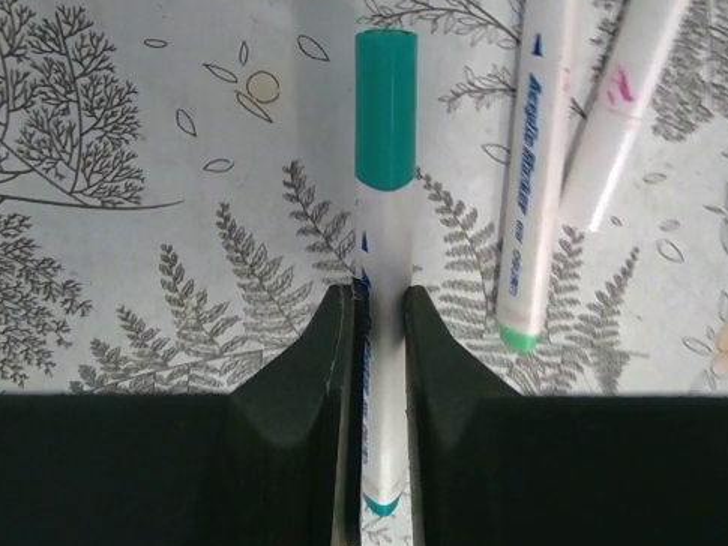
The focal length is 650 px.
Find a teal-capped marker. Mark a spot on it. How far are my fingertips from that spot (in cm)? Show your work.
Where the fingertips would meet: at (383, 292), depth ~ 14.9 cm
Teal-capped marker: at (383, 47), depth ~ 12.1 cm
Ahead = object depth - fingertip depth = 12.1 - 14.9 = -2.8 cm
Right of the fingertips ~ 0.0 cm
Down from the fingertips ~ -4.9 cm
Total distance = sqrt(ahead**2 + right**2 + down**2) = sqrt((-2.8)**2 + 0.0**2 + (-4.9)**2) = 5.6 cm
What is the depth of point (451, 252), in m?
0.17
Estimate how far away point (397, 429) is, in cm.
15.5
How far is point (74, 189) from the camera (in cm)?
14.9
